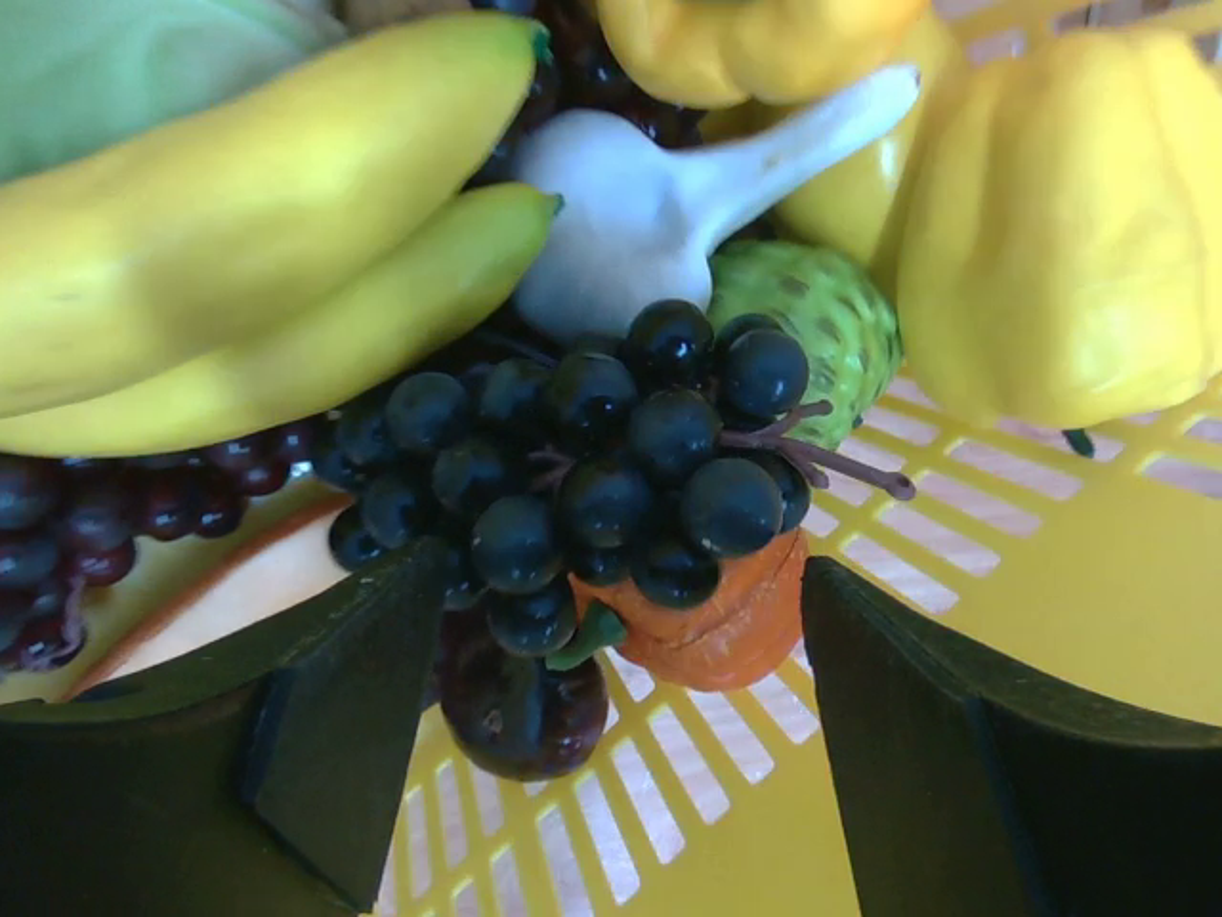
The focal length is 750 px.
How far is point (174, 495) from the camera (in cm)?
19.7
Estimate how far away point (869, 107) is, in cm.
16.5
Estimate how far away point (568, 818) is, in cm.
21.2
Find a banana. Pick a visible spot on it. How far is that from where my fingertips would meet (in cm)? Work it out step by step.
Where the fingertips would meet: at (619, 558), depth ≈ 14.9 cm
Banana: at (468, 256), depth ≈ 15.2 cm
Ahead = object depth - fingertip depth = 15.2 - 14.9 = 0.3 cm
Right of the fingertips ≈ -3.1 cm
Down from the fingertips ≈ -6.1 cm
Straight-line distance = sqrt(ahead^2 + right^2 + down^2) = sqrt(0.3^2 + (-3.1)^2 + (-6.1)^2) = 6.8 cm
